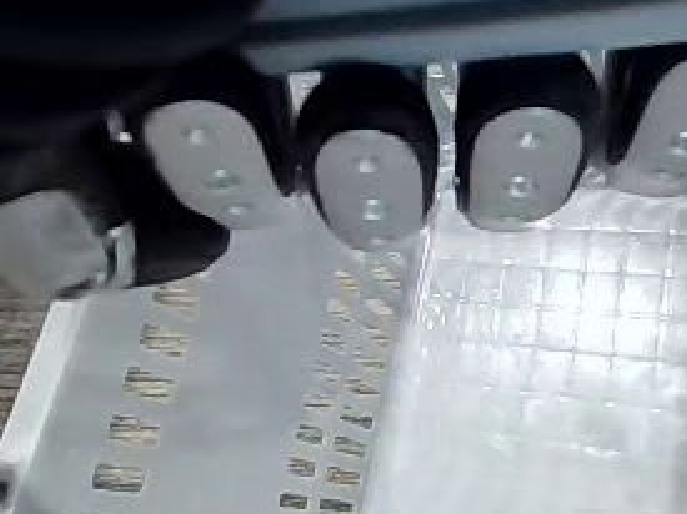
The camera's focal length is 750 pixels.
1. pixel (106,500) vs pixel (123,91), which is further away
pixel (106,500)
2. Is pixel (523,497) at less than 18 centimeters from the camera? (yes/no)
no
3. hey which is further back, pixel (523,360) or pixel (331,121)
pixel (523,360)
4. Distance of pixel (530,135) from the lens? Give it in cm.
7.8 centimeters
